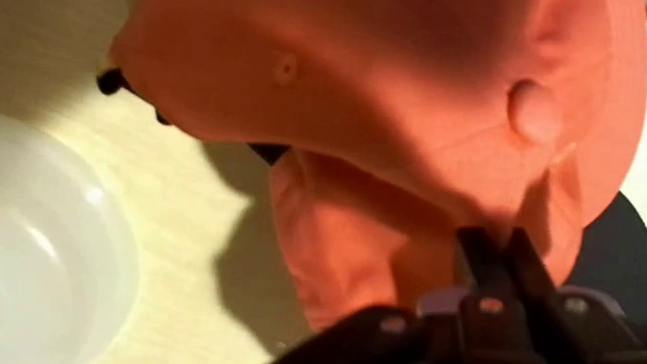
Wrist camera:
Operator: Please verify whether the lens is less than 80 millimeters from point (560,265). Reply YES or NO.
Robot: NO
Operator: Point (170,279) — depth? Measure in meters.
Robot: about 0.488 meters
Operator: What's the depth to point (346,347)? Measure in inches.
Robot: about 4.4 inches
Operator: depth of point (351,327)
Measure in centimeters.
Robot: about 11.9 centimeters
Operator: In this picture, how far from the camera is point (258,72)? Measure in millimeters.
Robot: about 178 millimeters
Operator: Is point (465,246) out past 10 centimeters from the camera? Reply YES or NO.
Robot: YES
